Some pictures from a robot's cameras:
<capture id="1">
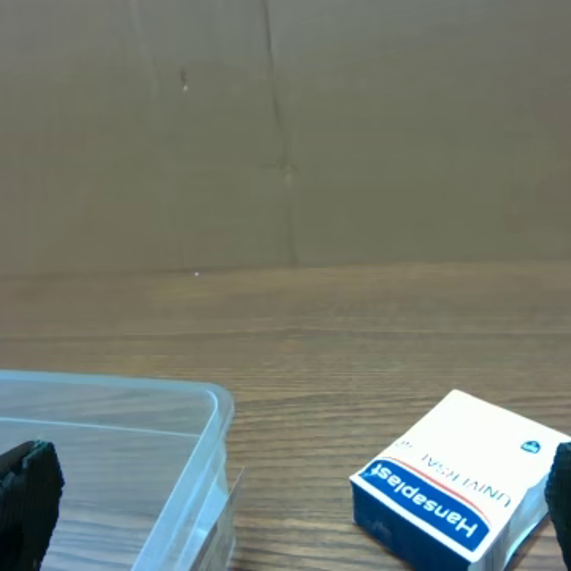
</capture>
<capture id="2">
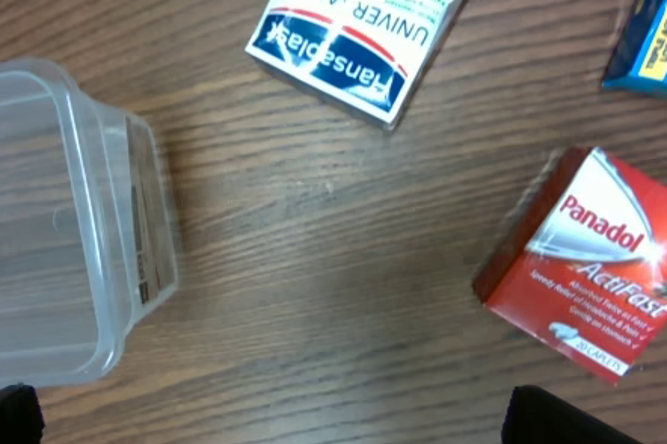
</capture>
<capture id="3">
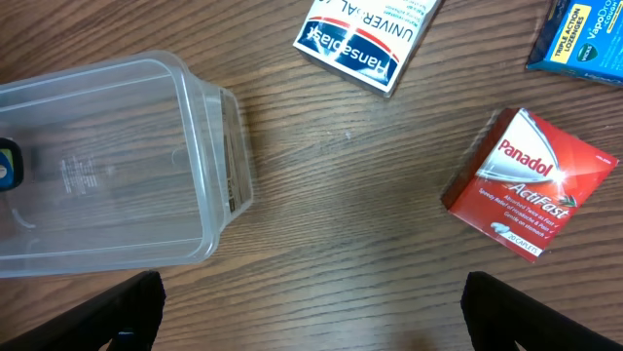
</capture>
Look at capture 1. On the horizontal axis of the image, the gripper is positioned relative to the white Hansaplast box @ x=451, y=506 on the left.
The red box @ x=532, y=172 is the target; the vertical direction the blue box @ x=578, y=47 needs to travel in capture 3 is down.
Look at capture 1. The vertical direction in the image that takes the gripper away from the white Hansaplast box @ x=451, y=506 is up.
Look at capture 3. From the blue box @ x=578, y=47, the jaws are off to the left as seen in the photo.
